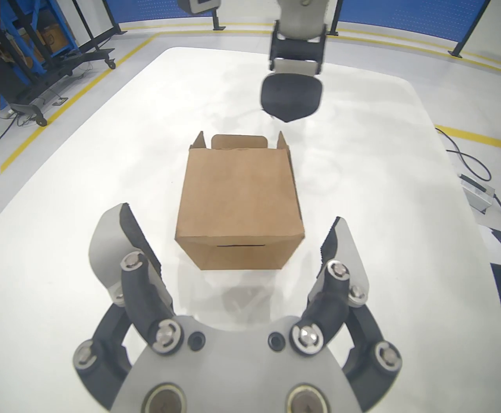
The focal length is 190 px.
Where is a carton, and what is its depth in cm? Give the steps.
Pixel: (238, 194)
Edges: (180, 201), (298, 201)
Apparent span = 298 - 180 = 118 px
Actual span ≈ 8.0 cm
Depth = focal length × actual span / apparent span = 190 × 8.0 / 118 = 12.9 cm
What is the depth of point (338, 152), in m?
0.269
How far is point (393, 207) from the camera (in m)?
0.221
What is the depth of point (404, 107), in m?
0.334
